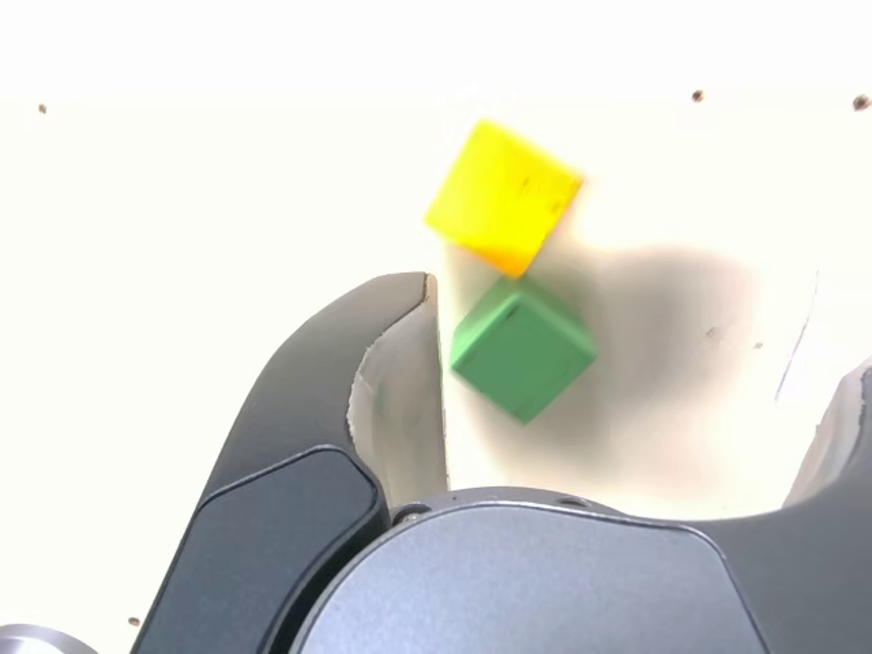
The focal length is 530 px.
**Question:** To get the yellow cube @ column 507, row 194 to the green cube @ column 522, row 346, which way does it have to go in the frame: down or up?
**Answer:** down

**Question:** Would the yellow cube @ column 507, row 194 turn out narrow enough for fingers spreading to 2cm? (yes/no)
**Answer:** no

